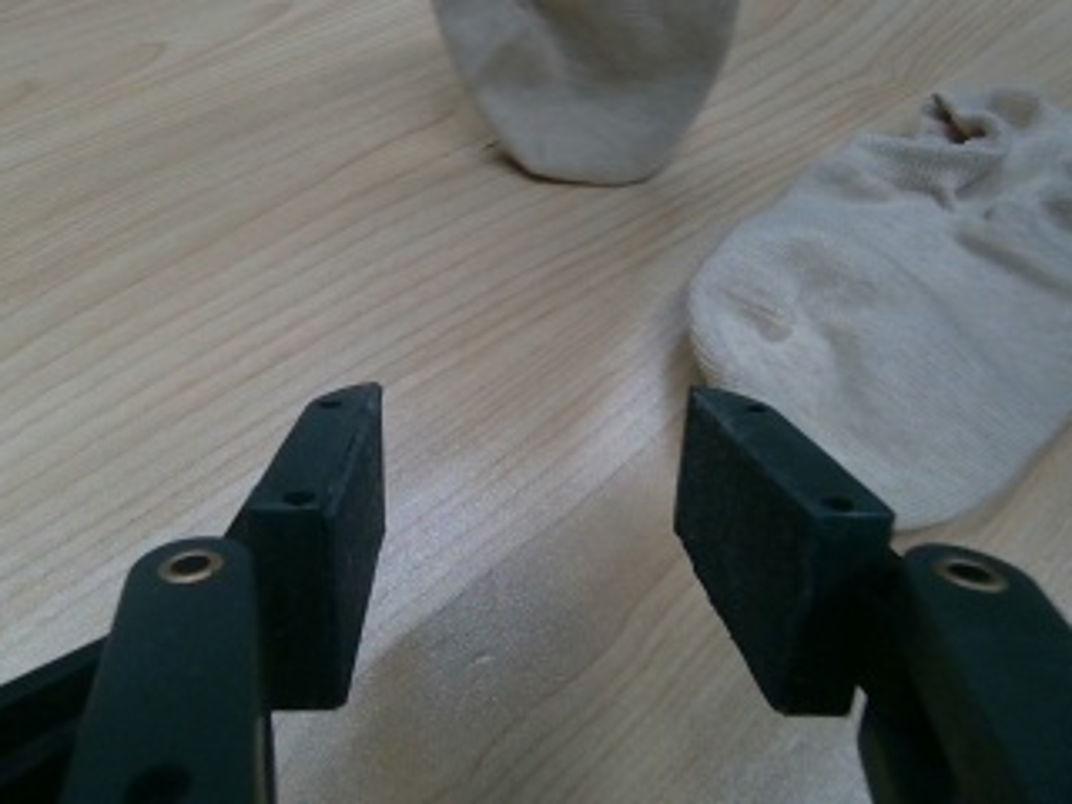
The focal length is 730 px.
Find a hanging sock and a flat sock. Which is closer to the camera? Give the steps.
Hanging sock: at (581, 78), depth ≈ 19.1 cm
Flat sock: at (926, 286), depth ≈ 16.8 cm
Compare the depths: 16.8 < 19.1
Closer to the camera: flat sock
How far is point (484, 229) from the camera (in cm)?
18.6
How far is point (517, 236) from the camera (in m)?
0.19
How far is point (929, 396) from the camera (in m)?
0.15
